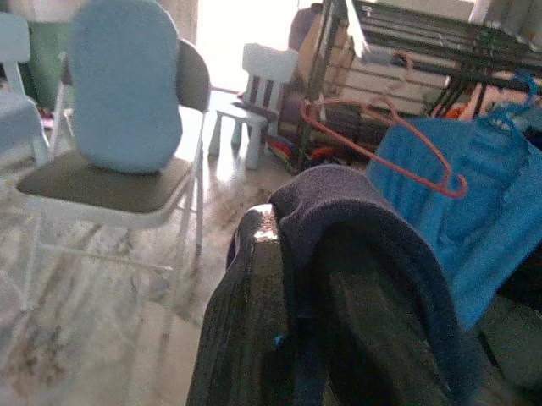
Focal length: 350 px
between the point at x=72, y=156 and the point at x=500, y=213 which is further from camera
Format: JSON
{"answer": "point at x=72, y=156"}
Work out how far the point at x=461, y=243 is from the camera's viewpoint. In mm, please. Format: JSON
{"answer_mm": 712}
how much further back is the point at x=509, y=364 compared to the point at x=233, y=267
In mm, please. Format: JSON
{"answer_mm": 911}
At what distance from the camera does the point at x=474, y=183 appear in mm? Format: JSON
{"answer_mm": 653}
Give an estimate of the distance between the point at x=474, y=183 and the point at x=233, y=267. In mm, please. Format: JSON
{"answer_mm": 703}
